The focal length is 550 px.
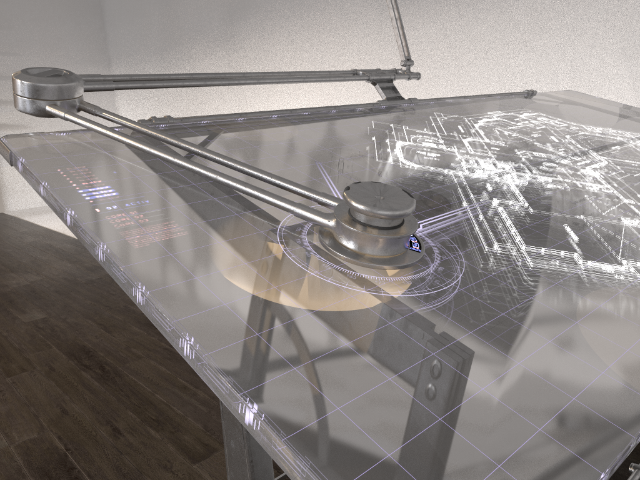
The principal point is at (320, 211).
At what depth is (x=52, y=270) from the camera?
3.69 m

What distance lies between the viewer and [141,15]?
6374mm

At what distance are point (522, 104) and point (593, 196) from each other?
84 cm

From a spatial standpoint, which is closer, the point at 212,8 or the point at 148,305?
the point at 148,305

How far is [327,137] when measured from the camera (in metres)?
1.14

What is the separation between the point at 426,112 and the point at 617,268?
0.81 meters

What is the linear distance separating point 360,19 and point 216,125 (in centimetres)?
311

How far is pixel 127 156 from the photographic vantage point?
2.91ft

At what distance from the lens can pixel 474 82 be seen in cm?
336

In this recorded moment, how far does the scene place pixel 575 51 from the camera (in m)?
2.89

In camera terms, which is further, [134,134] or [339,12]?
[339,12]

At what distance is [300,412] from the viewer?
1.44 feet

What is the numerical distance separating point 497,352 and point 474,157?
679 millimetres

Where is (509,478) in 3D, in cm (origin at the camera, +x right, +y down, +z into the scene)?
(14, 20, 41)

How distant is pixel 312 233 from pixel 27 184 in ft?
23.0

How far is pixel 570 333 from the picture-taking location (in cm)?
60

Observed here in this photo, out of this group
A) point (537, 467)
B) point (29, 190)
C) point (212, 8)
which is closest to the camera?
point (537, 467)

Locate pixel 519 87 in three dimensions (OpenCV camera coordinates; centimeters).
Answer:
(113, -71, 315)

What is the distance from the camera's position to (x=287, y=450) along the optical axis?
1.33ft

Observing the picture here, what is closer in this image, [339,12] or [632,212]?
[632,212]

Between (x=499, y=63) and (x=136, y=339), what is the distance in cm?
246

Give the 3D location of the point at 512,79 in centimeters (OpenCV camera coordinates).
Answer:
(110, -75, 318)

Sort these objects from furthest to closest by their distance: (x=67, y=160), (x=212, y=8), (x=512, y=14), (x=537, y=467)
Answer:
(x=212, y=8) > (x=512, y=14) > (x=67, y=160) > (x=537, y=467)
